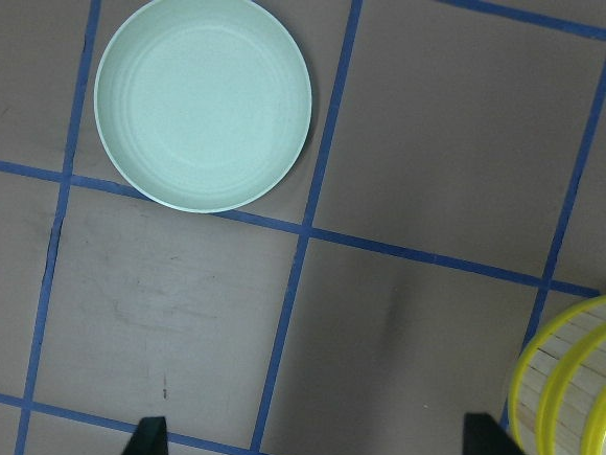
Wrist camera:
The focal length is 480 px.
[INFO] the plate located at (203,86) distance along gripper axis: 32.3 centimetres
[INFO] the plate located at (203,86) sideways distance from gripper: left by 8.1 centimetres
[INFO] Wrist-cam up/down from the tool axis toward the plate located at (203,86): up
